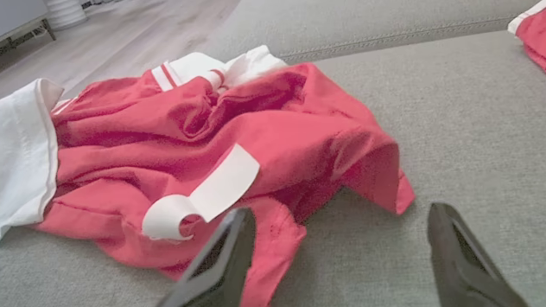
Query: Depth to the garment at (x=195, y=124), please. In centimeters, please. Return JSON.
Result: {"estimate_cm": 26.6}
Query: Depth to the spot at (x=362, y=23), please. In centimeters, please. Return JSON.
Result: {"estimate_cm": 59.1}
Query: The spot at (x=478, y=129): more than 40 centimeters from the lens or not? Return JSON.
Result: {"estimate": false}
